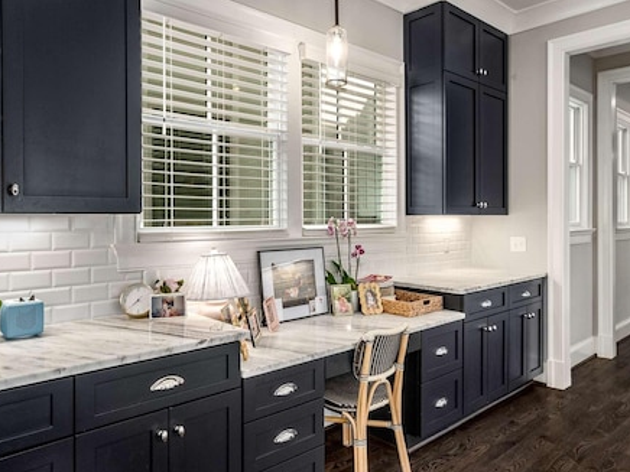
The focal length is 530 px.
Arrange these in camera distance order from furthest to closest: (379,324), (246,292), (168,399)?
1. (379,324)
2. (246,292)
3. (168,399)

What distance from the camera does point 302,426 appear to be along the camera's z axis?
92.5 inches

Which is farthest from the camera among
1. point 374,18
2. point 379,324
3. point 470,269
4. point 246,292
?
point 470,269

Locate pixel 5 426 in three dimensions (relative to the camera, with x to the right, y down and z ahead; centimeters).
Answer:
(-87, 53, 147)

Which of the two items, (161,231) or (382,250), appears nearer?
(161,231)

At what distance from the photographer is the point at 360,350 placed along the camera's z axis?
2.47 m

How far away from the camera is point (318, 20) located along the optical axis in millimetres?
3333

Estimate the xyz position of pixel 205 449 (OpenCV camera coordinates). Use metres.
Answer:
(-0.41, 0.79, 1.97)

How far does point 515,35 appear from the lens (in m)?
4.46

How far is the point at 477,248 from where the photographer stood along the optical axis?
4.70 m

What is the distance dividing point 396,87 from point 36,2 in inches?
105

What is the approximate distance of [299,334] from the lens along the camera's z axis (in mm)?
2741

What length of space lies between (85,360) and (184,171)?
1.25 metres

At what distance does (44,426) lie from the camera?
155 cm

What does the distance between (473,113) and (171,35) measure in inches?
96.3

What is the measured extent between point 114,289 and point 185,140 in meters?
0.82

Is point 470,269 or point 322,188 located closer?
point 322,188

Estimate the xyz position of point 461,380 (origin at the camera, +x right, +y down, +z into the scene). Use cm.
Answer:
(93, 91, 340)

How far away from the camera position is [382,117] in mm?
3868

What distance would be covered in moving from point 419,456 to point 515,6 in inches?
138

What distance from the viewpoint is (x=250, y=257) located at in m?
2.94

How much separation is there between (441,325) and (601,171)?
3.03 metres

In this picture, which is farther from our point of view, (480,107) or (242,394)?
(480,107)
